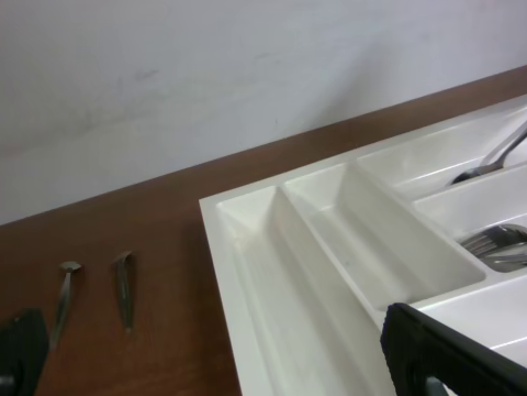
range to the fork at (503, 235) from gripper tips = 12 inches
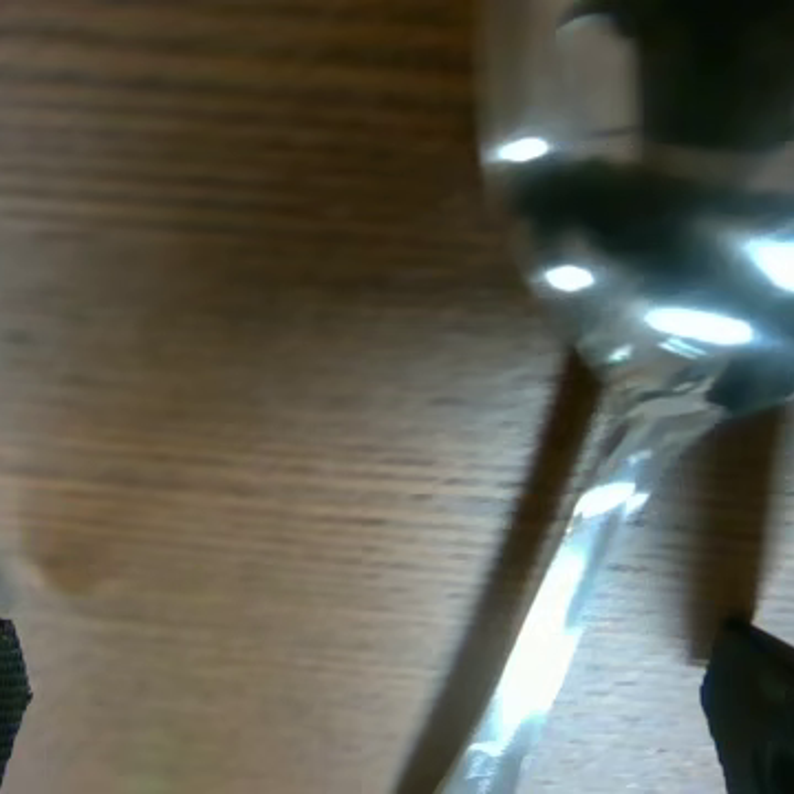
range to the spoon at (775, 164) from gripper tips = 3 inches
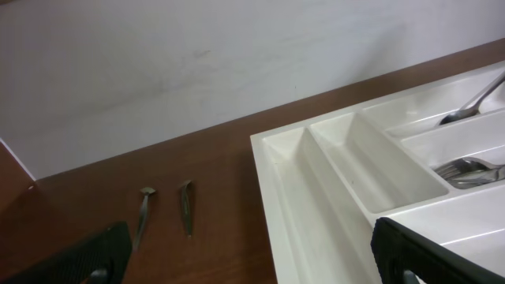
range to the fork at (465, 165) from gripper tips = 13 inches
